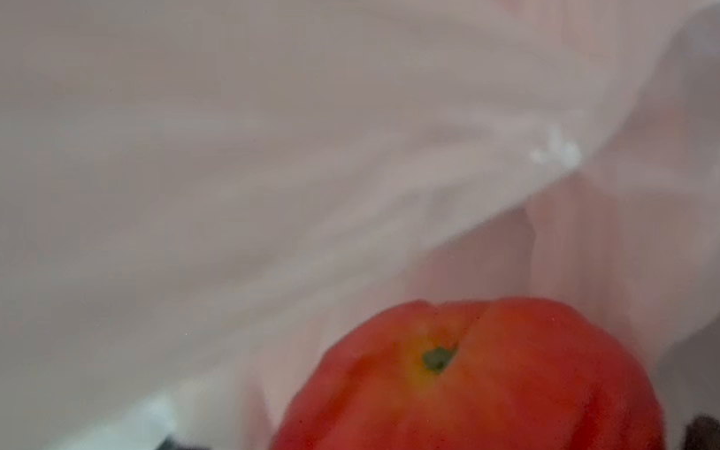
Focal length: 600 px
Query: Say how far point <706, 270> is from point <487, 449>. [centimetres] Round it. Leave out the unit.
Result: 7
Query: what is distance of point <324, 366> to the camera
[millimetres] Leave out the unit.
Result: 93
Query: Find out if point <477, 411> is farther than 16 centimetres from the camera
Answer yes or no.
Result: no
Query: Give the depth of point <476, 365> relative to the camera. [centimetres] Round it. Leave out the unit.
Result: 8
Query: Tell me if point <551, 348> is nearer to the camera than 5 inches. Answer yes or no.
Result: yes
